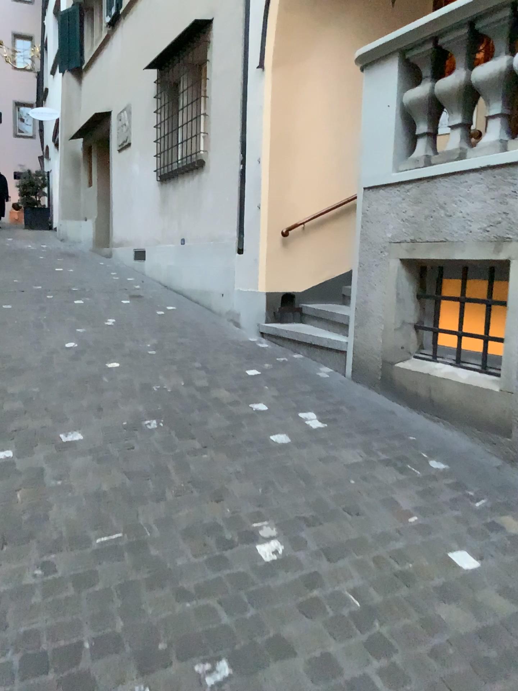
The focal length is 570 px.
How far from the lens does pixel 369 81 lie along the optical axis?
3963 mm

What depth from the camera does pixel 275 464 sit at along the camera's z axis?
112 inches

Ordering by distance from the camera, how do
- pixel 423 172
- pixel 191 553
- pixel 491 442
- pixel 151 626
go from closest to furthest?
pixel 151 626
pixel 191 553
pixel 491 442
pixel 423 172

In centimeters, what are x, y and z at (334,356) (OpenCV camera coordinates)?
(62, 15, 464)

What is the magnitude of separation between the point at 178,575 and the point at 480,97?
2.90 meters

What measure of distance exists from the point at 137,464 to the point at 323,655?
137 cm

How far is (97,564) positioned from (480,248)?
250cm

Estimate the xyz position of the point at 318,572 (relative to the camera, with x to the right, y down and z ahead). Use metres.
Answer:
(0.22, 0.83, 2.03)

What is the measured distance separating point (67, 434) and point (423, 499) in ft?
5.96

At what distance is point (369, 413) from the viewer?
3.58m

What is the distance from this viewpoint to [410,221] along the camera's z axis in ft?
12.0

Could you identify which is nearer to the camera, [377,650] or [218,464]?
[377,650]

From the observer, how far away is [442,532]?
2.34 m

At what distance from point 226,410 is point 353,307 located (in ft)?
4.28

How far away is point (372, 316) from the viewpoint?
12.9ft

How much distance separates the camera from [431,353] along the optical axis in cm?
383

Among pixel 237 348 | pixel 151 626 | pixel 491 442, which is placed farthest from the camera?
pixel 237 348

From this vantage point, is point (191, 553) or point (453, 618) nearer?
point (453, 618)

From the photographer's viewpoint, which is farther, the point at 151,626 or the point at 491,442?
the point at 491,442

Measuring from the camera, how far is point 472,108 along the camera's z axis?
3.24 m

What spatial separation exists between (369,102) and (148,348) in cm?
247

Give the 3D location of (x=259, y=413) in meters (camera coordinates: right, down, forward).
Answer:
(0.01, 0.46, 3.48)

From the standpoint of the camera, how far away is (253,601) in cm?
186
